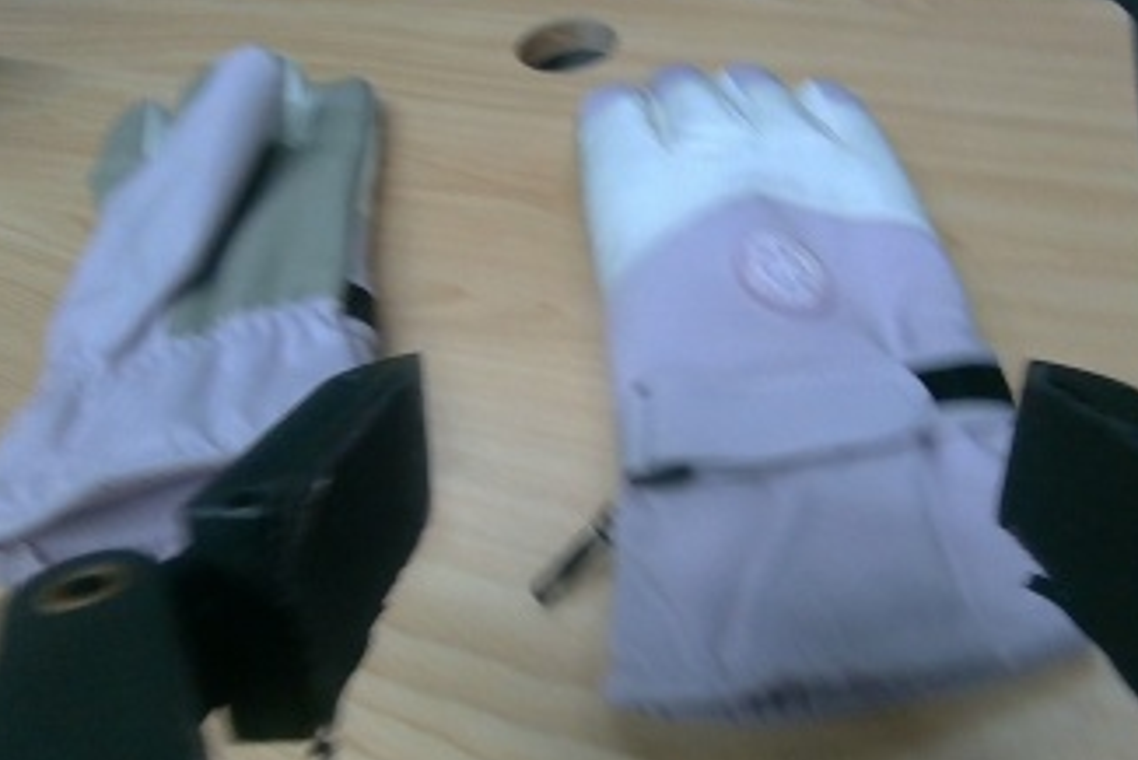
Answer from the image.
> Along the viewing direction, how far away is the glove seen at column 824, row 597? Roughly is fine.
About 161 mm
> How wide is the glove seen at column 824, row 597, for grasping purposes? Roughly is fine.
About 99 mm
